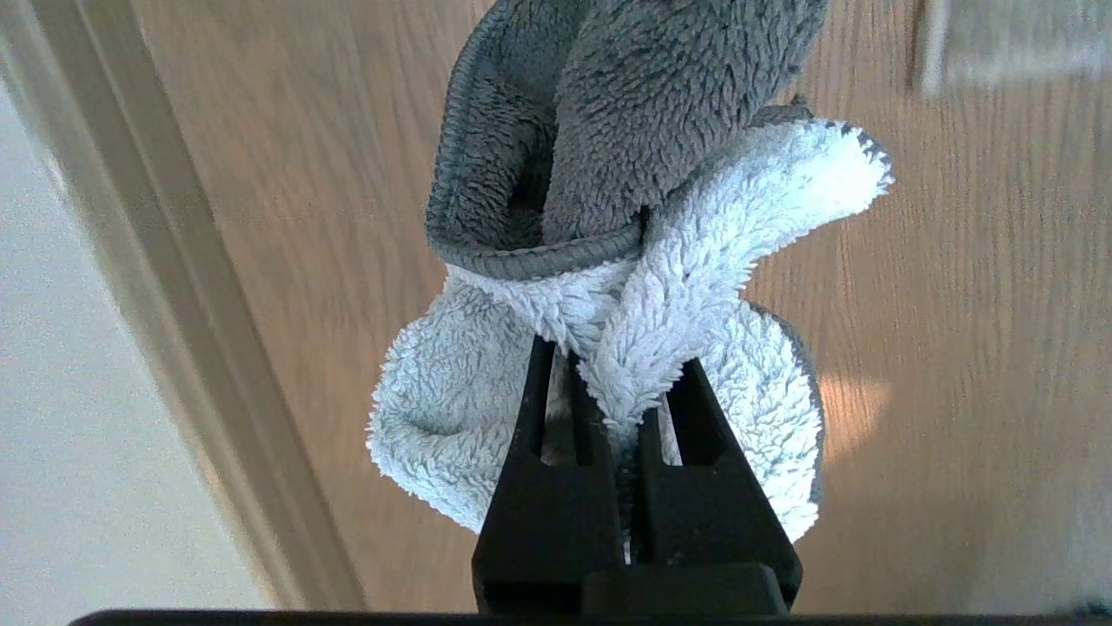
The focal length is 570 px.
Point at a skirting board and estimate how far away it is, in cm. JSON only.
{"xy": [79, 68], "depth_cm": 27.0}
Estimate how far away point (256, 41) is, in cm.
29.5
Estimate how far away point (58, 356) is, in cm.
26.2
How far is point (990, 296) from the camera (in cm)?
33.3
